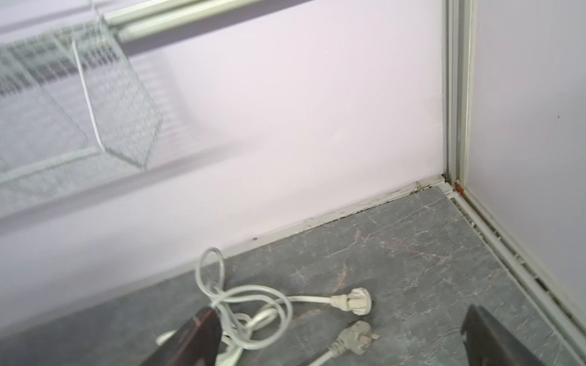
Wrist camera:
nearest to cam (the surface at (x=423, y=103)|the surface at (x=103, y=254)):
the surface at (x=423, y=103)
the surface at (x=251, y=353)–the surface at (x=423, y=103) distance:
17.6 inches
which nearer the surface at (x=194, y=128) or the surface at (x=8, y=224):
the surface at (x=194, y=128)
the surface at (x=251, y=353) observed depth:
16.7 inches
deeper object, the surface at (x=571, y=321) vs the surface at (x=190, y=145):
the surface at (x=190, y=145)
